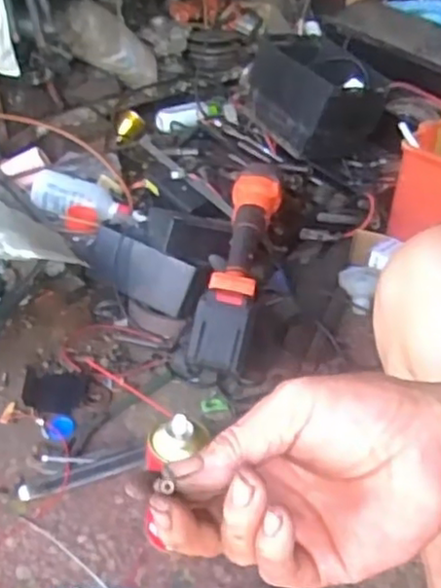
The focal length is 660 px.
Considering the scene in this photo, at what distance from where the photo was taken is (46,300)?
1.07m

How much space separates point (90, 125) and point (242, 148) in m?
0.31

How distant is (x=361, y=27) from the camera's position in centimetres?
132.9

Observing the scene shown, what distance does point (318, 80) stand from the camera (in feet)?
3.87

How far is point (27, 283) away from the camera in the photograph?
0.90 meters

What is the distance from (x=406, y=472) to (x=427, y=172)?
0.88m

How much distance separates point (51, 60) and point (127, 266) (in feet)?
1.99

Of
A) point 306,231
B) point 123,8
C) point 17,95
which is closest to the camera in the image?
point 306,231

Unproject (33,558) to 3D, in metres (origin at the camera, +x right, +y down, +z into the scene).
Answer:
(-0.207, 0.292, 0.717)

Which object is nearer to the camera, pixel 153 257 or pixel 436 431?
pixel 436 431

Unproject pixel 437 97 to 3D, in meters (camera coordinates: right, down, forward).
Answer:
(0.383, -0.350, 1.227)

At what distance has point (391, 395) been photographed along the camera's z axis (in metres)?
0.28

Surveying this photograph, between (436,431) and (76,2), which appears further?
(76,2)

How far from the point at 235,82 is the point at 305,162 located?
45.3 cm

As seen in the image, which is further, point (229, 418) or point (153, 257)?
point (153, 257)

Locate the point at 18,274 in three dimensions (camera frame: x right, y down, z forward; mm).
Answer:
(-293, -29, 936)

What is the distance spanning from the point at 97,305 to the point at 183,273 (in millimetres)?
151

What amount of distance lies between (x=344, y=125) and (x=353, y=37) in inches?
9.77

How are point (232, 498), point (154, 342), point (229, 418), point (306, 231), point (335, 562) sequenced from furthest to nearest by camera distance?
1. point (306, 231)
2. point (154, 342)
3. point (229, 418)
4. point (335, 562)
5. point (232, 498)

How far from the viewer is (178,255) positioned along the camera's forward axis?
3.291ft

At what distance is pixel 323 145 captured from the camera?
48.80 inches

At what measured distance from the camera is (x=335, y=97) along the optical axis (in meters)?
1.13

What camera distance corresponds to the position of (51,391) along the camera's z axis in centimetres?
90.3
